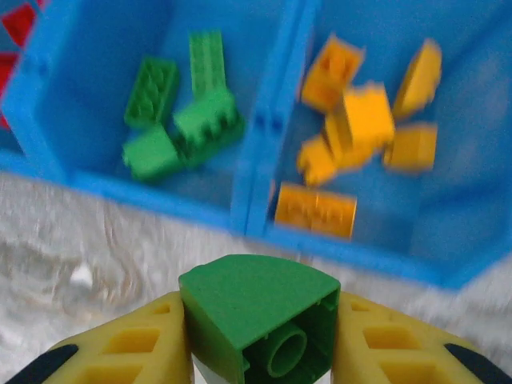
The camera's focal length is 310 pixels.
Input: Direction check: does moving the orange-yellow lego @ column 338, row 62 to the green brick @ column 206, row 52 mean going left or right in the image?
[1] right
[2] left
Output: 2
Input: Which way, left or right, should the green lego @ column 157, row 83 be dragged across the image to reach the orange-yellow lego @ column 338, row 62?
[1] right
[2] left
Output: 1
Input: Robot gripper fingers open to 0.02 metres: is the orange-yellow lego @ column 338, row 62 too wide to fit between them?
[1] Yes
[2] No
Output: 1
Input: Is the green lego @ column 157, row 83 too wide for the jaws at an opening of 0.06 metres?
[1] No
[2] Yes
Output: 1
